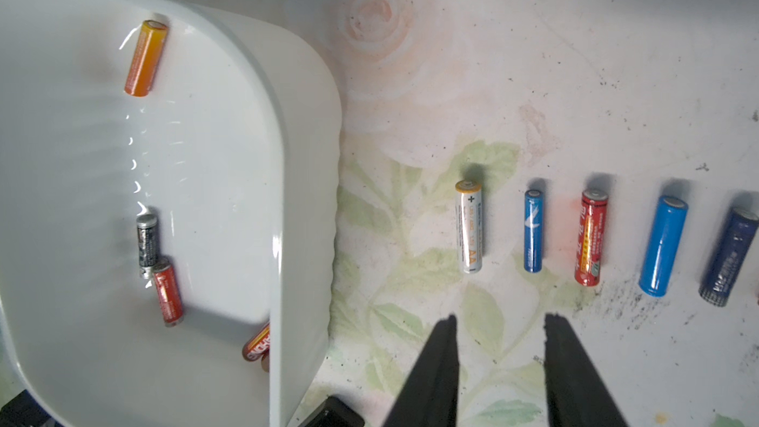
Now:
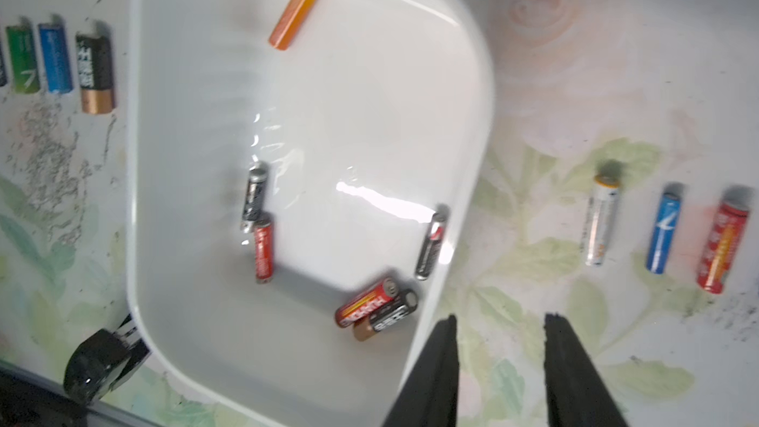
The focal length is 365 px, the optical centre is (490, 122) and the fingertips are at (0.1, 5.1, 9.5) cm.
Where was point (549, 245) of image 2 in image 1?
[434, 256]
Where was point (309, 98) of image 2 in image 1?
[179, 138]
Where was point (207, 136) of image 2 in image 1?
[78, 190]
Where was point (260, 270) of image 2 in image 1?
[167, 314]
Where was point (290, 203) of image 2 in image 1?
[184, 244]
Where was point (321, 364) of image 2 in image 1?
[234, 401]
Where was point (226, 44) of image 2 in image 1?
[78, 99]
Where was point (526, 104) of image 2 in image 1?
[381, 118]
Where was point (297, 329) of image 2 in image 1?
[210, 368]
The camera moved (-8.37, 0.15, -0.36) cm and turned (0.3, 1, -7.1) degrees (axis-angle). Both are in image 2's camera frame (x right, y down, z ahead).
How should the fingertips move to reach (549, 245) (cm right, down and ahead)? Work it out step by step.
In image 1: (434, 256)
Lens distortion: small
With the camera's turn undone = (434, 256) rotated by (-0.3, -1, 7.1) degrees = (411, 250)
Shift in x = 411 - 549 = -138 px
Pixels from centre = 411 - 490 = -79 px
Depth = (focal length · move right - pixels from centre · move ahead) / shift = (365 · (-8.37) - (-79) · (-0.36)) / (-138) = (-3055.05 - 28.44) / (-138) = -3083.49 / (-138) = 22.3 cm
Right of the camera ≈ 3.6 cm
Down from the camera ≈ 7.0 cm
From the fingertips = (right, down, depth) - fingertips = (3.6, 7.0, 22.3) - (0.1, 5.1, 9.5) = (3.5, 1.9, 12.8) cm
Would closing now pinch that exact spot? no
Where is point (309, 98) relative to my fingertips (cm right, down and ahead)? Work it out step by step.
In image 1: (179, 138)
Lens distortion: small
With the camera's turn undone = (179, 138) rotated by (-0.3, -1, 7.1) degrees = (168, 101)
Shift in x = 168 - 309 = -141 px
Pixels from centre = 168 - 490 = -322 px
Depth = (focal length · move right - pixels from centre · move ahead) / shift = (365 · (-8.37) - (-322) · (-0.36)) / (-141) = (-3055.05 - 115.92) / (-141) = -3170.97 / (-141) = 22.5 cm
Right of the camera = (x - centre x) · depth / focal length = (309 - 490) · 22.5 / 365 = -11.2 cm
Down from the camera = (y - centre y) · depth / focal length = (98 - 122) · 22.5 / 365 = -1.5 cm
From the fingertips = (right, down, depth) - fingertips = (-11.2, -1.5, 22.5) - (0.1, 5.1, 9.5) = (-11.3, -6.6, 13.0) cm
Would closing now pinch that exact spot? no
